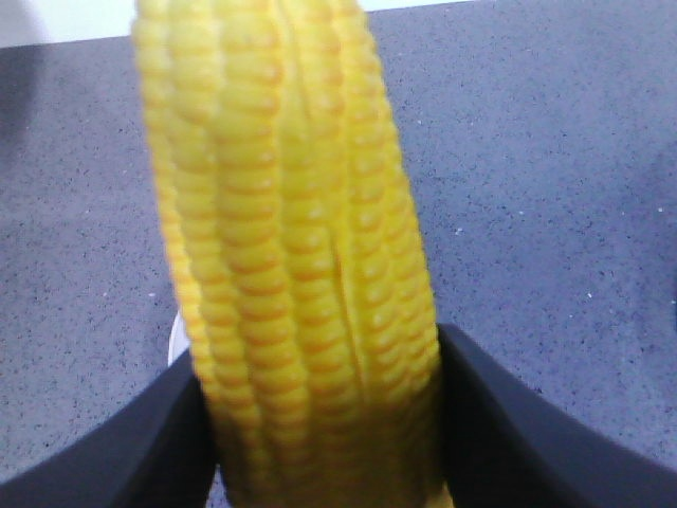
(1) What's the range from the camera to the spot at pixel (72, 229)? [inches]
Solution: 18.3 inches.
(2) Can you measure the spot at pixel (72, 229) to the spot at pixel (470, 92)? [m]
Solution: 0.381 meters.
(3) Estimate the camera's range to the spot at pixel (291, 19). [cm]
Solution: 7.8 centimeters.
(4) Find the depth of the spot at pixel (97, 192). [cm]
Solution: 48.1 centimeters.
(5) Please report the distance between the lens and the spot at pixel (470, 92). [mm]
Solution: 490 millimeters.
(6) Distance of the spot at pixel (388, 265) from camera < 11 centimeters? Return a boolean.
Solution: True
